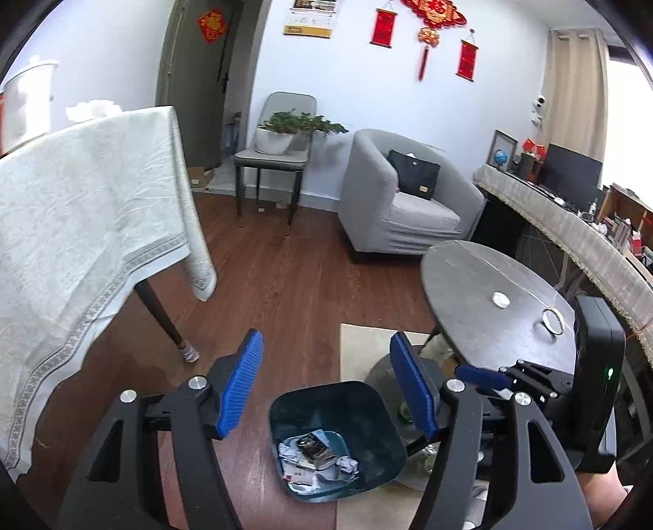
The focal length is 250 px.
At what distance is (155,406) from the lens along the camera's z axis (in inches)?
2.68

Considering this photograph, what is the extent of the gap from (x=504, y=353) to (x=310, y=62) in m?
1.796

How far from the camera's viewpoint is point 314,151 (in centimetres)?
160.5

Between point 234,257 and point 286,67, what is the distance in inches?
51.38

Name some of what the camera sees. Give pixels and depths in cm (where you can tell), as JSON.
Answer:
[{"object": "ring", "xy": [553, 321]}, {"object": "plant", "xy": [278, 139], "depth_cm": 123.9}, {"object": "grey armchair", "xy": [404, 196], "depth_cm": 129.3}, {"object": "dark teal trash bin", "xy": [363, 408], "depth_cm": 49.0}, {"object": "small dark packet", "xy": [314, 447], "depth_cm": 52.3}, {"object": "white cloth", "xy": [82, 204]}]

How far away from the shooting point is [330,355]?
836 mm

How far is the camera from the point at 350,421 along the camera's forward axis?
0.548 meters

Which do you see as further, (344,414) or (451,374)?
(344,414)

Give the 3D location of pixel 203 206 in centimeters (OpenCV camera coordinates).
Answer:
(-86.6, -45.4, 161.3)

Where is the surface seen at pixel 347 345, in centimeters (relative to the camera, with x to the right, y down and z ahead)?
(8.5, 27.4, 88.6)

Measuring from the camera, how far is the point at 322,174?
170.1cm

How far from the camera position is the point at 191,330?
803 mm

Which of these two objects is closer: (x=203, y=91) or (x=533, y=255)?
(x=533, y=255)

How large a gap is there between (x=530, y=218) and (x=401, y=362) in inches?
58.55

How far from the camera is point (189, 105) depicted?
5.471 feet

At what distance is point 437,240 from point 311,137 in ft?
3.230

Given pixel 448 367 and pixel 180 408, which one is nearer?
pixel 180 408

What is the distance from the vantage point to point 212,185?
6.424 ft
